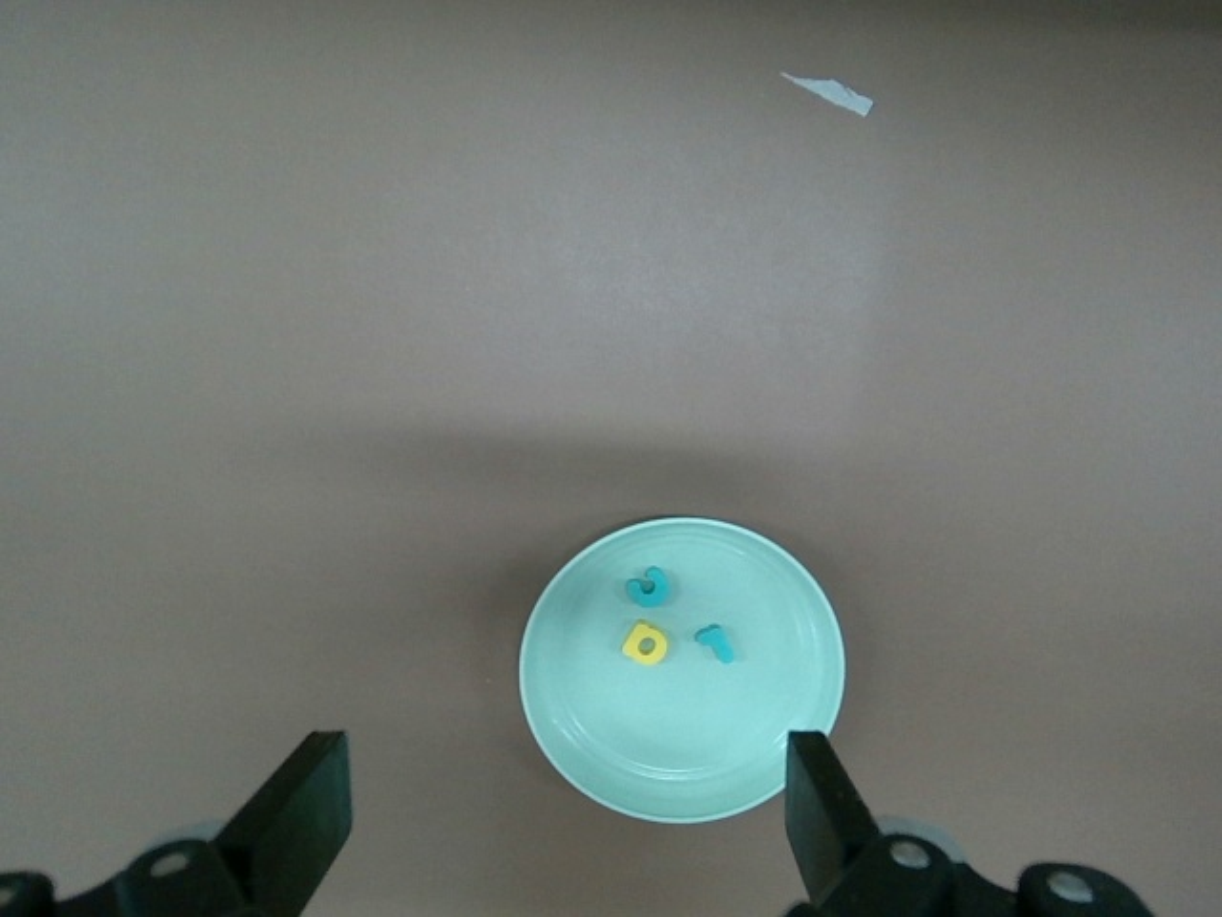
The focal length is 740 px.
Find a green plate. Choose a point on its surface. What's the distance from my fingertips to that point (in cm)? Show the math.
Where the fingertips would meet: pixel (570, 746), depth ≈ 16.4 cm
Green plate: pixel (673, 740), depth ≈ 47.6 cm
Ahead = object depth - fingertip depth = 47.6 - 16.4 = 31.2 cm
Right of the fingertips ≈ 4.6 cm
Down from the fingertips ≈ 11.4 cm
Distance = √(ahead² + right² + down²) = √(31.2² + 4.6² + 11.4²) = 33.5 cm
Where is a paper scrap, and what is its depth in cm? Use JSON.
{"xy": [833, 90], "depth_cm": 42.2}
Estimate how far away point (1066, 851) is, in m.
0.49
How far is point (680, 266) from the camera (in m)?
0.44
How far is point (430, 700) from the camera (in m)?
0.48
